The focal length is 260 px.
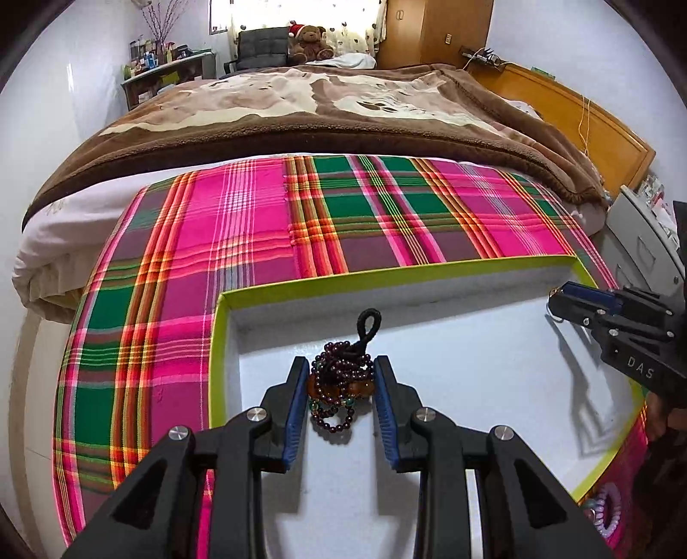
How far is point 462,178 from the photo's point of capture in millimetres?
268

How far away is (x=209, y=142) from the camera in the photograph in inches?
12.79

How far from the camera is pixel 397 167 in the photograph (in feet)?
0.86

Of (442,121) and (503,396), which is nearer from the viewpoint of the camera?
(503,396)

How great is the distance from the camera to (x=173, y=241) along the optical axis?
0.585 feet

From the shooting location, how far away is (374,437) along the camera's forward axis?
112 millimetres

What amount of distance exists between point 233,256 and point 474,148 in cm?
46.9

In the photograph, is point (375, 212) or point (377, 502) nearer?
point (377, 502)

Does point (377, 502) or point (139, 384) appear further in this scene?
point (139, 384)

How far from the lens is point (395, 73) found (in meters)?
1.19

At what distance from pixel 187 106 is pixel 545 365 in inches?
37.30

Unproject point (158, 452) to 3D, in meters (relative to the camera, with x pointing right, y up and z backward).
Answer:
(-0.051, -0.044, -0.052)

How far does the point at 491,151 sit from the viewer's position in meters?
0.40

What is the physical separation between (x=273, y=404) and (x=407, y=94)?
1.21 metres

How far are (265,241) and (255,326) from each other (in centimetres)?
7.4

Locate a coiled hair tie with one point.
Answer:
(603,514)

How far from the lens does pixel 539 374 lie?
0.13 metres

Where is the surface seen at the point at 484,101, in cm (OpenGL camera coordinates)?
(69.1, 92.4, -85.4)

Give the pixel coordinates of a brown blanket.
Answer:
(344, 108)
